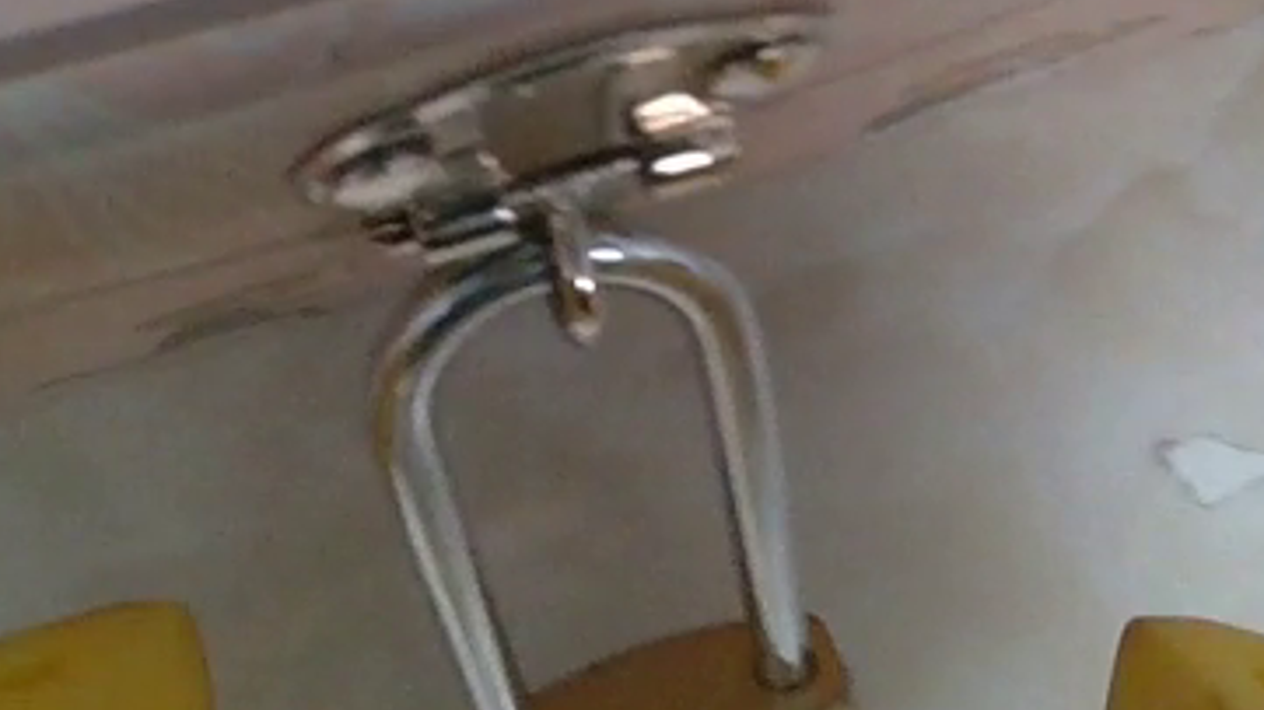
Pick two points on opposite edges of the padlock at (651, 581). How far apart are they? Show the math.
Actual size: about 2.4 cm
Edges: (448, 634), (790, 545)
Size in pixels = sqrt((790 - 448)^2 + (634 - 545)^2) = 353 px
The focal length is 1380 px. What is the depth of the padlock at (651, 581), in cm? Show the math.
Distance = focal length * actual size / size in pixels = 1380 * 2.4 / 353 = 9.4 cm
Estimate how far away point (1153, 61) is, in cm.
14.6
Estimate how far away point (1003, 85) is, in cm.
14.3
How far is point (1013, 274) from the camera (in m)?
0.139
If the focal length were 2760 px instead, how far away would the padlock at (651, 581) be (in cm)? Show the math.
Distance = focal length * actual size / size in pixels = 2760 * 2.4 / 353 = 18.8 cm
